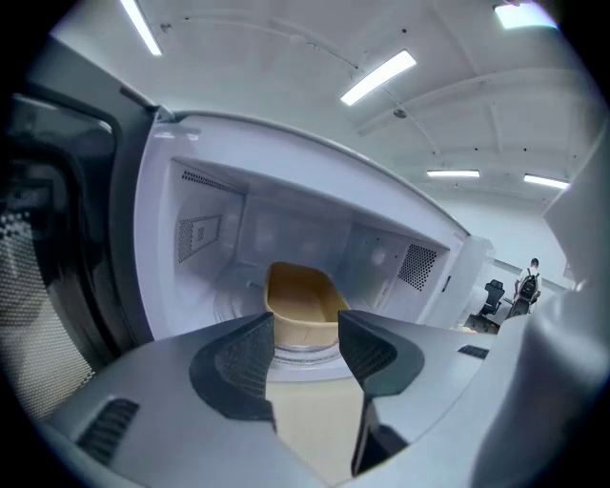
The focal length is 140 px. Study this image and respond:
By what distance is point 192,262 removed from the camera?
0.568 feet

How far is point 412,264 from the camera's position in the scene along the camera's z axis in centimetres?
17.8

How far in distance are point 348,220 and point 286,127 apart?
0.32 metres

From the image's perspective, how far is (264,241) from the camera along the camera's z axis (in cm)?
34.0

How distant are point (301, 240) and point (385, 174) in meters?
0.28

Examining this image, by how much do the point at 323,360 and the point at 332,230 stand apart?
28.1cm

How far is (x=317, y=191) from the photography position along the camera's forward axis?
0.09 metres

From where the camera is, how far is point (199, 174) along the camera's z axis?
0.344 feet

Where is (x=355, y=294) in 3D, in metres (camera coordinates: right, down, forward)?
(0.102, 0.109, 0.286)

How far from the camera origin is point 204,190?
0.12 metres

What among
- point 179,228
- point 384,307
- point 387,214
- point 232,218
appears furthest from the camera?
point 232,218

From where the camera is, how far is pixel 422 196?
0.10m

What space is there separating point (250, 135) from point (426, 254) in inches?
8.97

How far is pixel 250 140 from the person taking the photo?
7.3cm

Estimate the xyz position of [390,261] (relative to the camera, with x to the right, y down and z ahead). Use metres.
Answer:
(0.140, 0.030, 0.220)

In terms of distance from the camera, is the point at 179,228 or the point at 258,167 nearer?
the point at 258,167

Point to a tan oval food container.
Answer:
(303, 303)

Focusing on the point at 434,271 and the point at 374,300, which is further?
the point at 374,300
